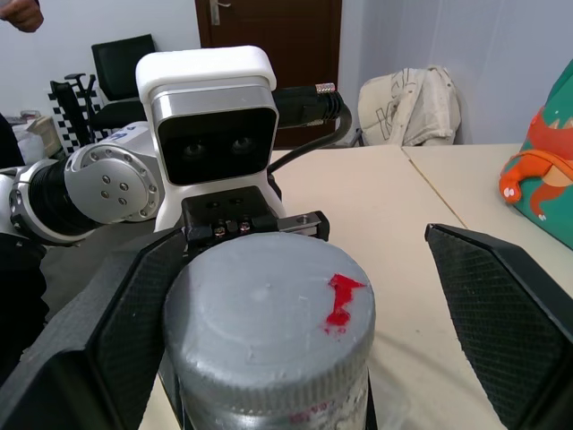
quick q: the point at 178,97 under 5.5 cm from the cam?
nope
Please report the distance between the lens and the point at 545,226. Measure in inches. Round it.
18 in
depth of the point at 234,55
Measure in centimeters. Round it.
12 cm
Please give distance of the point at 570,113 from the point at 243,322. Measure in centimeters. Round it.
56 cm
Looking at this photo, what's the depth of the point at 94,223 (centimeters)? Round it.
25 cm
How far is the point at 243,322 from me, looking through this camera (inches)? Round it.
3 in
